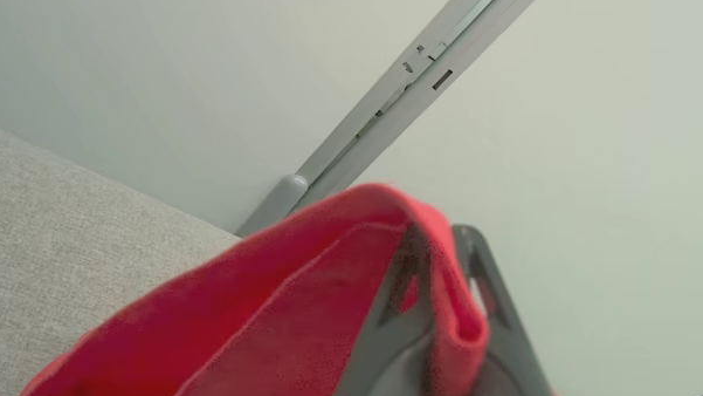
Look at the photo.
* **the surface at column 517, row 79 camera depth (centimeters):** 77.7
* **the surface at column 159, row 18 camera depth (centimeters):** 70.8
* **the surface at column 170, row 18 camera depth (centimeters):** 70.9
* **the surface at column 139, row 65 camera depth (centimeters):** 74.5
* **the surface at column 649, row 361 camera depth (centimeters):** 113.8
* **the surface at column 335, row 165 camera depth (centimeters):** 86.1
